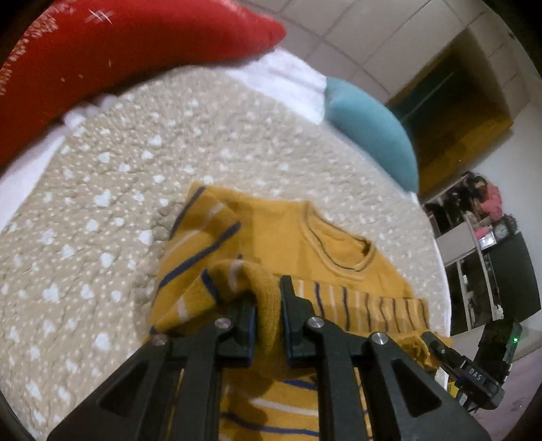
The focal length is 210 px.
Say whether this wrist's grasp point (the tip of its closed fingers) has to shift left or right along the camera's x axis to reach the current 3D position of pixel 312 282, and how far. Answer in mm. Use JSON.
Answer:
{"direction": "right", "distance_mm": 46}

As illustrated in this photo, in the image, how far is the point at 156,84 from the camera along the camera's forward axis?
231mm

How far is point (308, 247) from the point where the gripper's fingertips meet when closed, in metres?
0.113

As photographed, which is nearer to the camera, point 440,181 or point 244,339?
point 244,339

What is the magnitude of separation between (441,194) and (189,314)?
2.678 meters

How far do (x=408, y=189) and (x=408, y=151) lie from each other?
0.434 feet

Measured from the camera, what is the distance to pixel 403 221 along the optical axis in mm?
443

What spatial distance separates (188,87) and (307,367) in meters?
0.367

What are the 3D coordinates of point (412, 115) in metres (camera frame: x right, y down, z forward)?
(2.130, -1.642, 2.187)

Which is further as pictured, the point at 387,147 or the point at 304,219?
the point at 387,147

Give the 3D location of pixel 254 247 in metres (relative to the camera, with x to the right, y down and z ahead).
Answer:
(-0.013, 0.020, 0.199)

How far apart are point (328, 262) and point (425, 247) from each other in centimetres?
46.9

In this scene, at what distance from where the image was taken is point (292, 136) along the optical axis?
0.333 metres

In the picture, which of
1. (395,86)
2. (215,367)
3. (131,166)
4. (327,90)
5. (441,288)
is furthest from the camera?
(395,86)

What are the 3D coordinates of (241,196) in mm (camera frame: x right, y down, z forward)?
(-28, -31, 211)

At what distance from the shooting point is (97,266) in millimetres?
121

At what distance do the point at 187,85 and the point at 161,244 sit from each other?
268mm

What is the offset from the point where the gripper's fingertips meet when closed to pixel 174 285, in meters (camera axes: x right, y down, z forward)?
(-0.067, 0.007, 0.005)

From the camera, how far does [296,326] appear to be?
0.080 metres

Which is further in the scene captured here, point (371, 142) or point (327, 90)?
point (327, 90)

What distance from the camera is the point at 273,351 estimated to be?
83 mm

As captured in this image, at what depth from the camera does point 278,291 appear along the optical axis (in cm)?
10.4

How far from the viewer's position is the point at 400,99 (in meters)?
2.044

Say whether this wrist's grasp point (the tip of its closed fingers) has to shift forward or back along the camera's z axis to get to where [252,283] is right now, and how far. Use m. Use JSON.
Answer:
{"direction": "back", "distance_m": 0.026}

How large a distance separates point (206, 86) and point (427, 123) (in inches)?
133.90

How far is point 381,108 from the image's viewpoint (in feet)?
1.752

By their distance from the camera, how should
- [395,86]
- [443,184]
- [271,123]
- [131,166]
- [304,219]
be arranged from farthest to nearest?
[443,184] → [395,86] → [271,123] → [304,219] → [131,166]
